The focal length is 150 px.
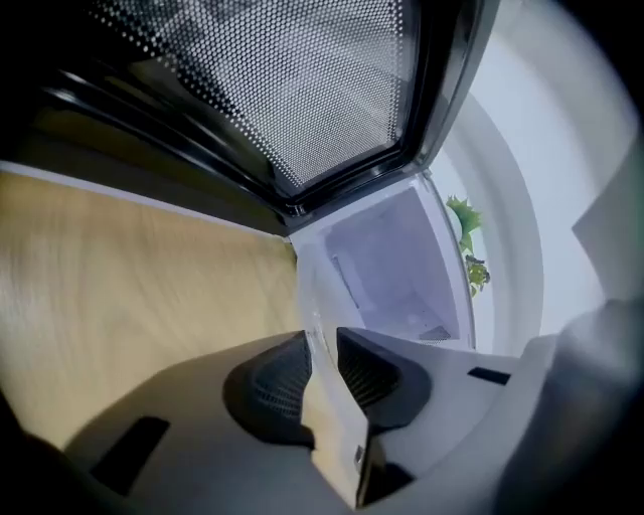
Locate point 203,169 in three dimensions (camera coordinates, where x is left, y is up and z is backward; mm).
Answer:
(71, 53, -70)

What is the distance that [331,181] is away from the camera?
0.165m

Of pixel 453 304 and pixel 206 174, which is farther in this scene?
pixel 453 304

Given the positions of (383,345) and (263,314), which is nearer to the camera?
(383,345)

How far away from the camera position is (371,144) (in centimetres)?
12.7

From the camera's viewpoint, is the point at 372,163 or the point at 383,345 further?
the point at 372,163

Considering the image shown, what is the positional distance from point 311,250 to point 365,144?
6.58 inches

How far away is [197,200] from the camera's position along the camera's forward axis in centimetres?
9.1

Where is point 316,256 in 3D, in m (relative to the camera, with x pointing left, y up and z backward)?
(0.010, 0.000, -0.247)

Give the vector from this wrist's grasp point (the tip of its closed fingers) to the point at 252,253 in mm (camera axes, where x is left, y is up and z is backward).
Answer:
(90, 57, -59)

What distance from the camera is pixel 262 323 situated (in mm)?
143

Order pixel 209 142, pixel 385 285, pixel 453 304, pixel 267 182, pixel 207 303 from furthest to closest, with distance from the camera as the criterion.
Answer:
pixel 385 285
pixel 453 304
pixel 267 182
pixel 207 303
pixel 209 142

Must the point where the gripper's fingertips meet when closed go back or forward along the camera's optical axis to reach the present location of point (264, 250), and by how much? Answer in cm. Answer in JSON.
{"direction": "forward", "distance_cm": 8.3}

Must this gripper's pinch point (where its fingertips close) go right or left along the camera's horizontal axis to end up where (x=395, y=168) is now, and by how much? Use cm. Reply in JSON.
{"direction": "right", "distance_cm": 7.8}

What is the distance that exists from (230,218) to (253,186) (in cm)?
4.4

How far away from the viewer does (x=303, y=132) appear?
0.096 meters

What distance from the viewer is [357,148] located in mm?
129

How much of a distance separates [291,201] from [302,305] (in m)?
0.154

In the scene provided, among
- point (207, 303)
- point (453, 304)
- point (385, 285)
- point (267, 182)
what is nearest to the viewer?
point (207, 303)

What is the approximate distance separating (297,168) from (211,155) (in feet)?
0.257

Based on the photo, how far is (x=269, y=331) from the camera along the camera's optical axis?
0.147 m

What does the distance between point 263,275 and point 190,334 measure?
0.106 m

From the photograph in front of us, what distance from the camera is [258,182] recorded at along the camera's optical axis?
123 mm

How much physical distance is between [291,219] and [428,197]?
0.202m

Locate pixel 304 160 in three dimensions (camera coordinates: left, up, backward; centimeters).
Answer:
(1.7, 8.9, -12.6)

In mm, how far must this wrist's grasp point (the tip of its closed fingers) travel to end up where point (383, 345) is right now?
47

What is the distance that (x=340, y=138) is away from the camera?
0.112m
